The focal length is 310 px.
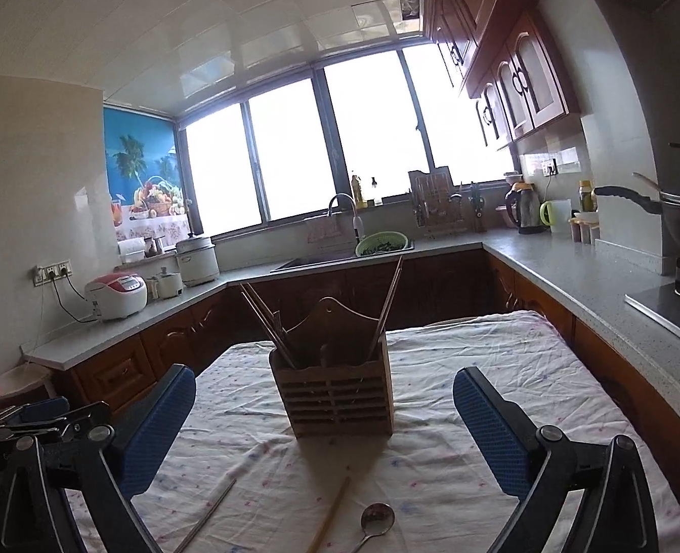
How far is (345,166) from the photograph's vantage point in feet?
7.054

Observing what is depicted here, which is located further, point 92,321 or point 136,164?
point 136,164

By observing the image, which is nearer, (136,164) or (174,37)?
(174,37)

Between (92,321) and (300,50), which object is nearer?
(92,321)

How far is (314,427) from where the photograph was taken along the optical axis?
1.282 feet

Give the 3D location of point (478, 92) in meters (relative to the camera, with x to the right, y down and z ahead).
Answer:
(0.854, -1.106, 1.515)

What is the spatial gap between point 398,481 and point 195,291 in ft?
5.055

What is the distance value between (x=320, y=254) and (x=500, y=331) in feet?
5.221

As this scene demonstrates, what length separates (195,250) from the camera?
5.825 ft

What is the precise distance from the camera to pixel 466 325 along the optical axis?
63.9 centimetres

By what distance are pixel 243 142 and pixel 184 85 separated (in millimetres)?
694

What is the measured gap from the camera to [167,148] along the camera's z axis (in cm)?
218.0

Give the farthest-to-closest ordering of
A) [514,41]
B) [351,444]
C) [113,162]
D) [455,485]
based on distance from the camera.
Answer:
[113,162]
[514,41]
[351,444]
[455,485]

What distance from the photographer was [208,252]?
1835mm

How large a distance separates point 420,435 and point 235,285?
153.0cm

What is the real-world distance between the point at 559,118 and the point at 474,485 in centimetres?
109.3

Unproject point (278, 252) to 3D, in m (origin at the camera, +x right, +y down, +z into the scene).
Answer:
(-0.439, -0.172, 2.205)

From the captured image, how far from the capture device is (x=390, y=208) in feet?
6.386

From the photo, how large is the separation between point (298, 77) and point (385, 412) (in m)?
2.415

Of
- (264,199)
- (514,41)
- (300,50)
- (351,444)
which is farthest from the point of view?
(264,199)

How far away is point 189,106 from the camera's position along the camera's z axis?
2210 mm

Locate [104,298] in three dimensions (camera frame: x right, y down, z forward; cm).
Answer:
(-106.6, 9.9, 112.4)

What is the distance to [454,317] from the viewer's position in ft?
4.786
